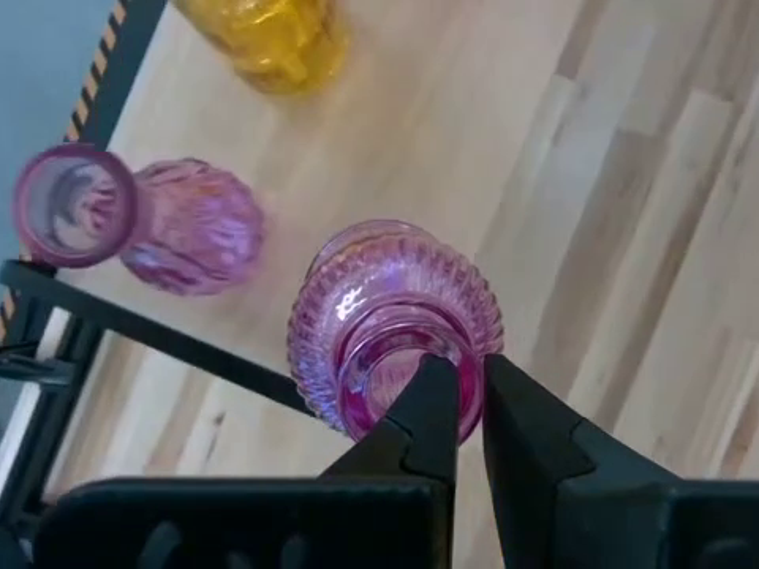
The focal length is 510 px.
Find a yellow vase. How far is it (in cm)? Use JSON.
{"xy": [282, 37], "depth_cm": 20.5}
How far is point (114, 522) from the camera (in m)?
0.04
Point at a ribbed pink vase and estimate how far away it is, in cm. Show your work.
Location: (168, 215)
Edges: (16, 187), (259, 243)
Apparent span = sqrt((259 - 16)**2 + (243 - 187)**2) = 249 px
Physical span ~ 9.2 cm
Depth = focal length * physical span / apparent span = 510 * 9.2 / 249 = 18.8 cm
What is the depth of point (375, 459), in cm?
6.3
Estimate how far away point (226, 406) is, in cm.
40.5
